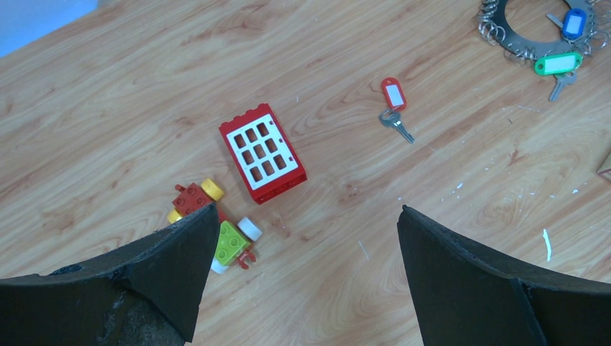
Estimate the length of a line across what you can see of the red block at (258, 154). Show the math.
Physical size ≈ 6.1 cm
Opposite edges: (237, 165), (287, 140)
Size in the image = √((287 - 237)² + (165 - 140)²) = 56 px
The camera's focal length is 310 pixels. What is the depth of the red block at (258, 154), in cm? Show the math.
Depth = focal length × physical size / size in the image = 310 × 6.1 / 56 = 33.8 cm
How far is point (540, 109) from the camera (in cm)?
37.3
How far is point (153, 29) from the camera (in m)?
0.439
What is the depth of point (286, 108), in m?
0.392
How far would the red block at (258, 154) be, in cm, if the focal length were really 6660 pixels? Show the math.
Depth = focal length × physical size / size in the image = 6660 × 6.1 / 56 = 725.5 cm
